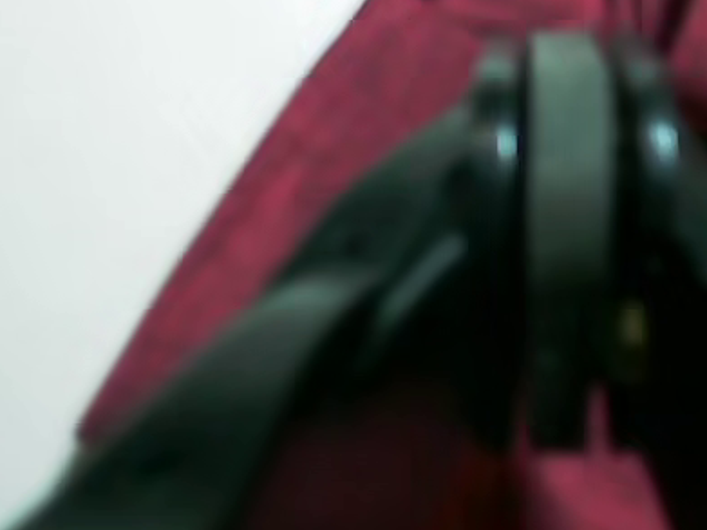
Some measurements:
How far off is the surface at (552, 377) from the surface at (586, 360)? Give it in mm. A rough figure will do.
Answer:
about 4 millimeters
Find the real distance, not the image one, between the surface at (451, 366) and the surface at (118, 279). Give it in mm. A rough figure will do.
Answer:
about 86 millimeters
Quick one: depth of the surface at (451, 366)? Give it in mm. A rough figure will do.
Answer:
about 95 millimeters
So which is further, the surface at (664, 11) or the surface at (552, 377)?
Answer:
the surface at (664, 11)
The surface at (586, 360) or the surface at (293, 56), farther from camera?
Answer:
the surface at (293, 56)
